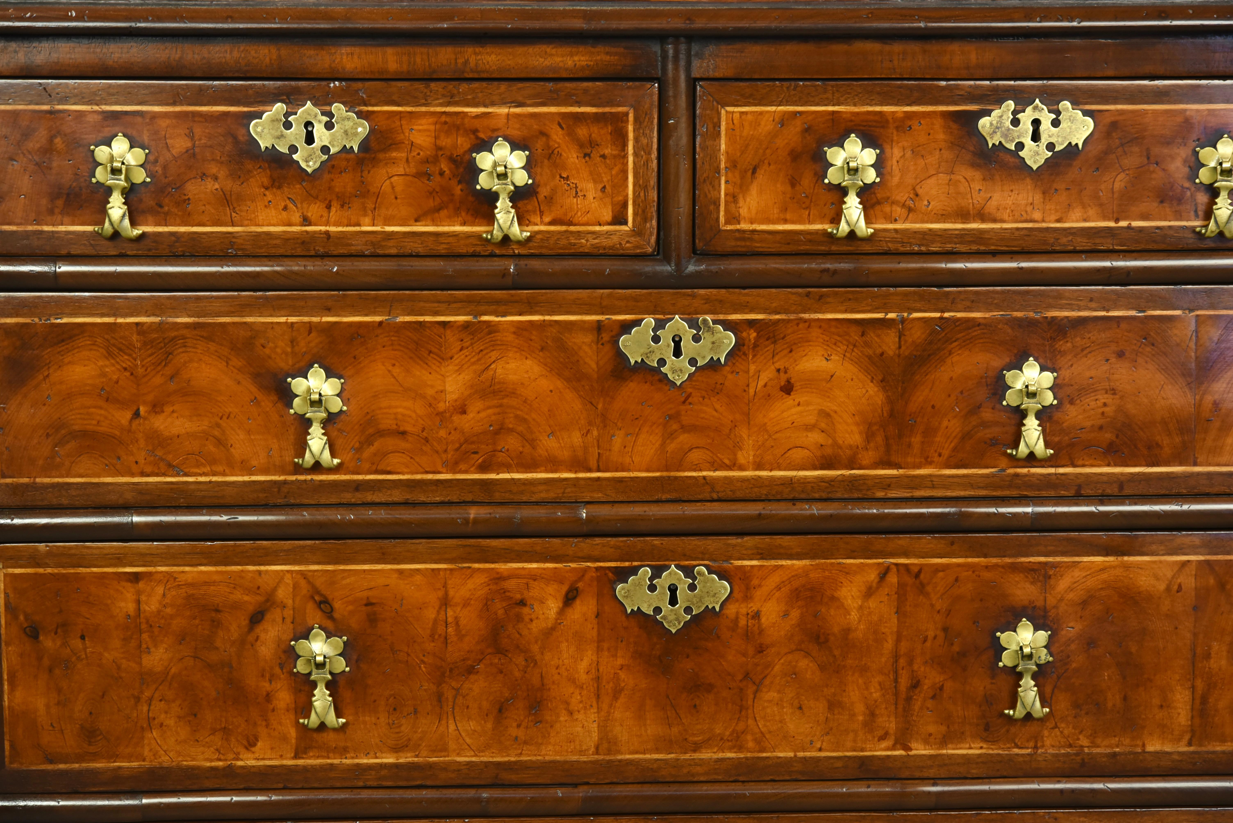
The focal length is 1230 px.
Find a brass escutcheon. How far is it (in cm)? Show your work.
Position in the image: (1036, 130)
Edge pixels: (977, 127), (1094, 127)
Size in the image = 1094 - 977 = 117 px
Real size ≈ 8.2 cm
Distance = focal length · real size / size in the image = 1230 · 8.2 / 117 = 86.2 cm
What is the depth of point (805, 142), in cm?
85.8
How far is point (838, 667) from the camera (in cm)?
88.5
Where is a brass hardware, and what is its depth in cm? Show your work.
Position in the image: (310, 133)
Edge pixels: (248, 130), (366, 134)
Size in the image = √((366 - 248)² + (134 - 130)²) = 118 px
Real size ≈ 8.1 cm
Distance = focal length · real size / size in the image = 1230 · 8.1 / 118 = 84.4 cm
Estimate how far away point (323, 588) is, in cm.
87.1
